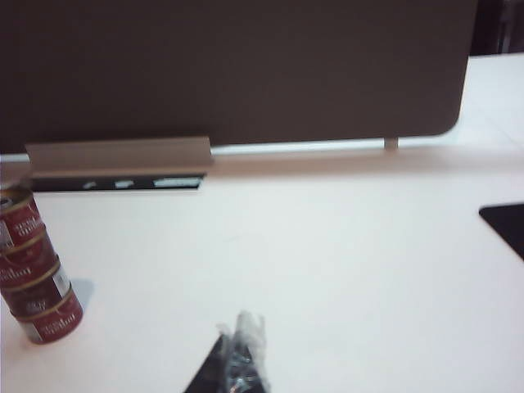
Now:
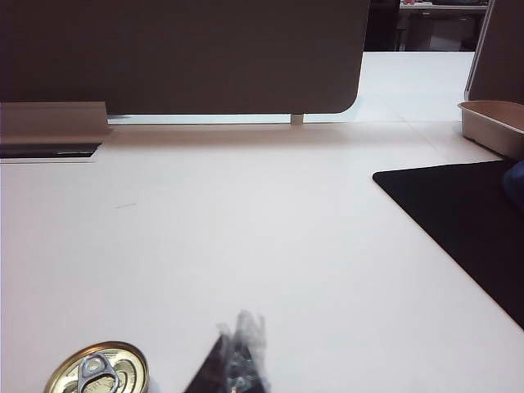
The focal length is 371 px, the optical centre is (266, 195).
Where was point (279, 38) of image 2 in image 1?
[374, 66]
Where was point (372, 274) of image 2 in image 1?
[481, 330]
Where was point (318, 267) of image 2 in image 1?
[421, 318]
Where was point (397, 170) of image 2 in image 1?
[509, 205]
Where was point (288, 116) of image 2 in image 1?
[381, 141]
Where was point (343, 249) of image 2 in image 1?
[447, 298]
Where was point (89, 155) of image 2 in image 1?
[196, 187]
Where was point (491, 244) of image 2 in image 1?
out of view
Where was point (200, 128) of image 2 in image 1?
[293, 155]
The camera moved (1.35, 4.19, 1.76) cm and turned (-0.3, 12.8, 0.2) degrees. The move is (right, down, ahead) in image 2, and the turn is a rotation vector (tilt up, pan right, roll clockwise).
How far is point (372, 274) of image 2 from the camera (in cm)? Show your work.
In image 1: (481, 330)
Lens distortion: small
With the camera's turn undone = (481, 330) rotated by (0.3, -12.8, -0.2) degrees = (382, 315)
Shift in y = 315 - 274 = 41 px
Pixels from centre = 315 - 195 = 120 px
Depth = (focal length · move down - pixels from centre · move ahead) / shift = (371 · 4.19 - 120 · 1.76) / 41 = (1554.49 - 211.2) / 41 = 1343.29 / 41 = 32.8 cm
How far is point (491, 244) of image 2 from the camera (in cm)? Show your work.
In image 1: out of view, so can't triangulate
Depth by eye ≈ 37.6 cm
